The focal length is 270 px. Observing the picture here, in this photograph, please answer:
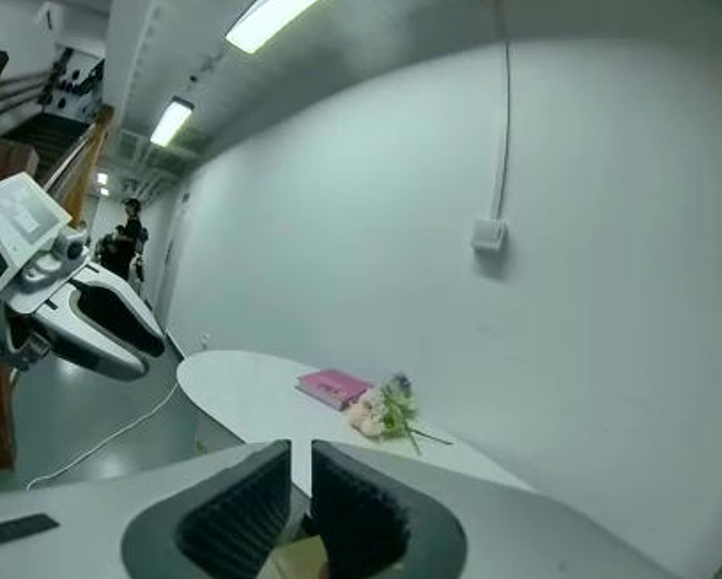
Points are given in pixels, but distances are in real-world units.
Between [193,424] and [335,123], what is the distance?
1910 millimetres

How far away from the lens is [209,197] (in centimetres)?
220.5

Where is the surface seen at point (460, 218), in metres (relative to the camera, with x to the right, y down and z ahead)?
(0.316, -0.221, 0.833)

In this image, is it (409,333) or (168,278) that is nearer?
(409,333)

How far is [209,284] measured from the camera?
183.0 cm

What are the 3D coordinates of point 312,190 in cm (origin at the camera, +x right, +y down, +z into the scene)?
(-23.0, -49.7, 128.2)

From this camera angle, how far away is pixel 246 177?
5.791 ft

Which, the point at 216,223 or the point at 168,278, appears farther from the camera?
the point at 168,278

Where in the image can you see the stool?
(292, 572)

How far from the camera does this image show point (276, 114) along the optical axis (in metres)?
1.71

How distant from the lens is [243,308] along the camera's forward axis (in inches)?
57.51

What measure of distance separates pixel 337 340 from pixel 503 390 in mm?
594

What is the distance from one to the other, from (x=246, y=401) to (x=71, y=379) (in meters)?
1.70

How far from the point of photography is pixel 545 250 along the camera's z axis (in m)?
0.68

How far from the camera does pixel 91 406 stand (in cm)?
96.9

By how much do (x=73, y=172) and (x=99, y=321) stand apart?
2.55 m

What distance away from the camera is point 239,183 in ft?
6.00

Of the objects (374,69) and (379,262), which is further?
(374,69)
